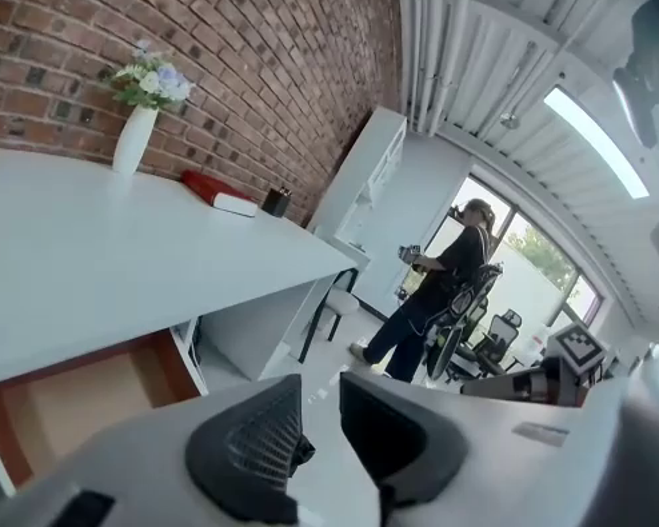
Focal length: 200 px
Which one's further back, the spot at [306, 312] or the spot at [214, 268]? spot at [306, 312]
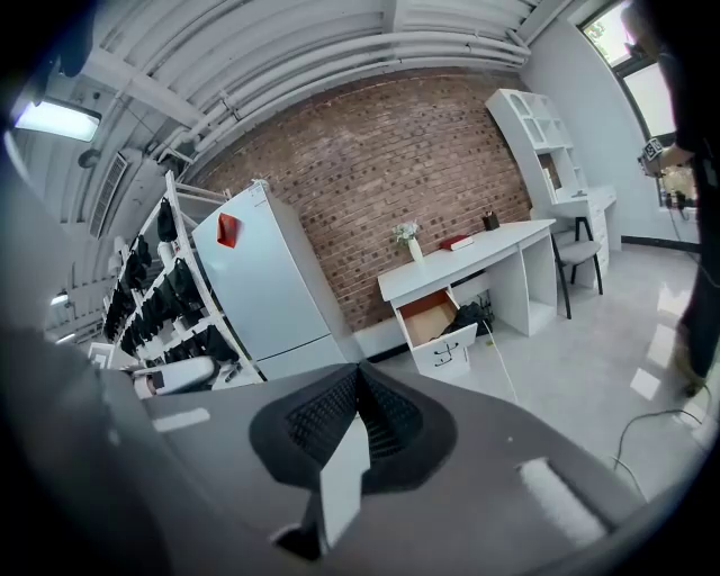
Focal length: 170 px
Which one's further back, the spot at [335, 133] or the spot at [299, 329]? spot at [335, 133]
